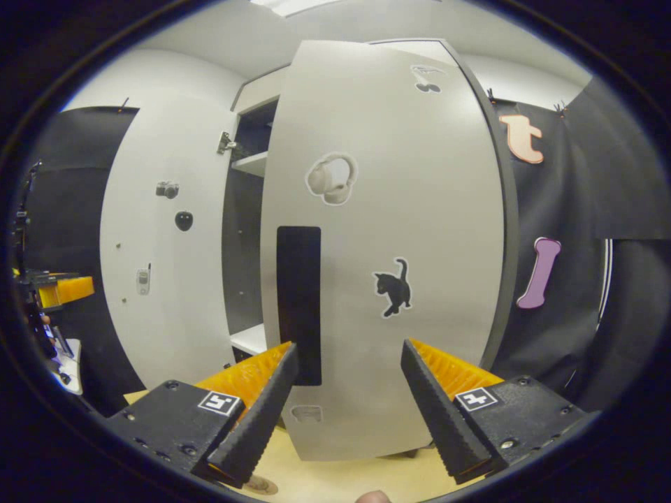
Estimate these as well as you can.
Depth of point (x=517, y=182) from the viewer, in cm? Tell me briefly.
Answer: Point (x=517, y=182) sits 54.9 cm from the camera.
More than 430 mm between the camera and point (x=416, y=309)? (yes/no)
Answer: No
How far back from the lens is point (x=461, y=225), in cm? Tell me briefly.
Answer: Point (x=461, y=225) is at a depth of 20.6 cm.
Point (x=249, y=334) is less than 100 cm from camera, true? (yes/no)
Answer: Yes
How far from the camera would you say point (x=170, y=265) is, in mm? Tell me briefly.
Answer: From the lens, point (x=170, y=265) is about 322 mm away.
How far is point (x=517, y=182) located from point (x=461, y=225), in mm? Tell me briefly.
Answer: The straight-line distance between point (x=517, y=182) and point (x=461, y=225) is 652 mm.
